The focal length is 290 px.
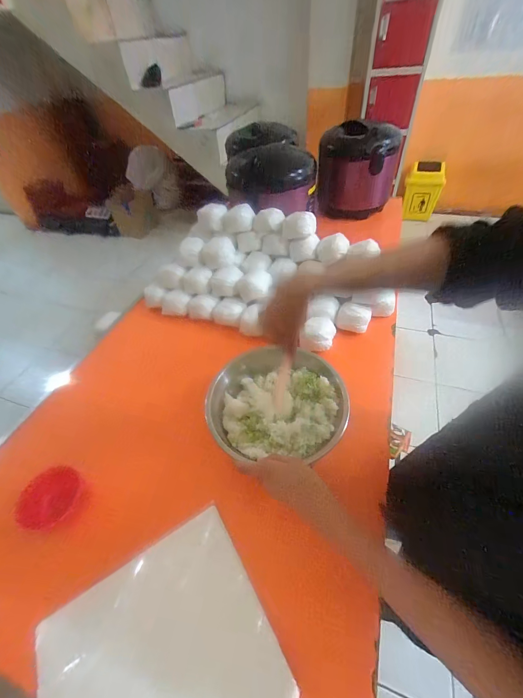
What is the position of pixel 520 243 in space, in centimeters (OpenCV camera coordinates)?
(25.0, -10.2, 27.7)

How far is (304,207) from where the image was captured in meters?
0.909

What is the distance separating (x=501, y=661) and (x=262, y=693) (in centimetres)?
25.5

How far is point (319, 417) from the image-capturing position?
0.467m

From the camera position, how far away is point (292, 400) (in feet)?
1.666

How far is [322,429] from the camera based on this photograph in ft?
1.490

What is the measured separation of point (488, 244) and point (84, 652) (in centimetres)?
62.1

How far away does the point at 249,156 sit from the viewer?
0.770 meters

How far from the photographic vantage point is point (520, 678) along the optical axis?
0.706 feet

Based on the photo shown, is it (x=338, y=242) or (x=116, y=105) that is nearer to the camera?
(x=338, y=242)

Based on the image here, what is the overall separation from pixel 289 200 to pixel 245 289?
0.361m

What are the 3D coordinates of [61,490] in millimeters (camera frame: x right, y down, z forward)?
(-319, 225, 459)

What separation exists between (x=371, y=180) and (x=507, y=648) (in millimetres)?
1144

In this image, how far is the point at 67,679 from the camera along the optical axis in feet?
1.030

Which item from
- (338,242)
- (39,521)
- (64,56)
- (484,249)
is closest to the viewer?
(484,249)

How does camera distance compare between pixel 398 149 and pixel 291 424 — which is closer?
pixel 291 424

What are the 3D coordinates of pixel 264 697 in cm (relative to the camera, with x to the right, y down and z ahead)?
(0.3, 38.9, 32.1)

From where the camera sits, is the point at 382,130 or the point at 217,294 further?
the point at 382,130

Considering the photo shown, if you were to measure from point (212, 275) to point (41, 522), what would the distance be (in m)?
0.556

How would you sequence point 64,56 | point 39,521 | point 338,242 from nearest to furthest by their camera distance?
point 39,521
point 338,242
point 64,56

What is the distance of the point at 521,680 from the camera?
0.703ft

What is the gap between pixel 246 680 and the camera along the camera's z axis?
12.97 inches

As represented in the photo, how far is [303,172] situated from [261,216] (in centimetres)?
20.7
